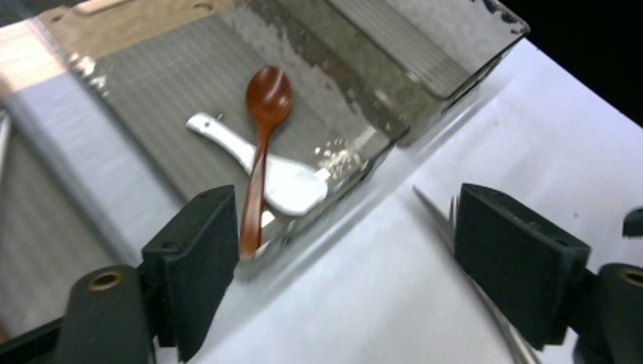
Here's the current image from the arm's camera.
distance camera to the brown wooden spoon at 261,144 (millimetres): 269
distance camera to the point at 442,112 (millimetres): 299
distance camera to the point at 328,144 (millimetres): 301
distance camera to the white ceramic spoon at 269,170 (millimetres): 263
